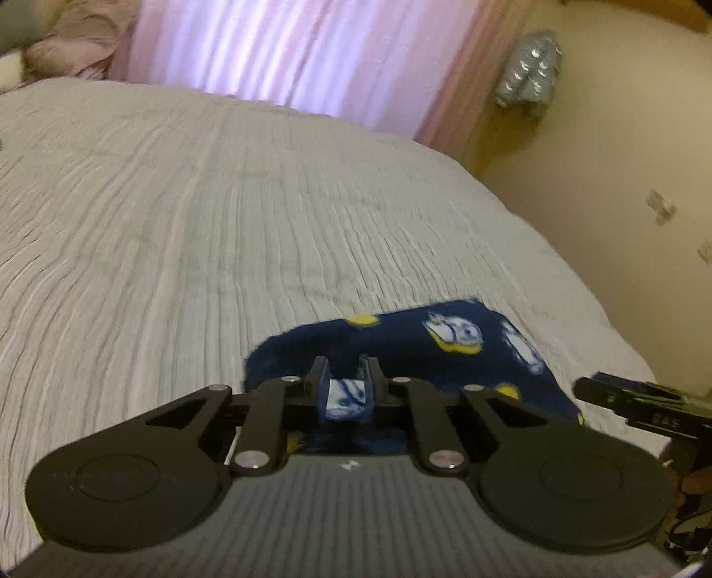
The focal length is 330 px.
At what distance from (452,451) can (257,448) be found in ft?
0.145

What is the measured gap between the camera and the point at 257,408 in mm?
82

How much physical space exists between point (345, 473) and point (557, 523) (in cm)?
4.5

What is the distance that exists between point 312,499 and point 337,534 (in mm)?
10

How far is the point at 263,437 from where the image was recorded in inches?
2.80

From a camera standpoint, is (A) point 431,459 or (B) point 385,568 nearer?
(B) point 385,568

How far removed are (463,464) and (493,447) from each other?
0.013 m

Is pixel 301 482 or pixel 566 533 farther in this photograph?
pixel 301 482

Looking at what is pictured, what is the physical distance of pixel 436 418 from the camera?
7.9 centimetres

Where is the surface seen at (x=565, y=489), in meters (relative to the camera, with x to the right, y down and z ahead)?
(0.043, 0.040, 0.048)

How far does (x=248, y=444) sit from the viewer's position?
68mm

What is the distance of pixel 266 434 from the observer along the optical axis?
0.072m

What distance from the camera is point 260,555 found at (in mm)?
41

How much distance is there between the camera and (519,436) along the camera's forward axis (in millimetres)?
68

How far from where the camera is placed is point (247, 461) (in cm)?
6.3

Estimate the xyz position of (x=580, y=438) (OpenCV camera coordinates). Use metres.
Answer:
(0.056, 0.036, 0.062)
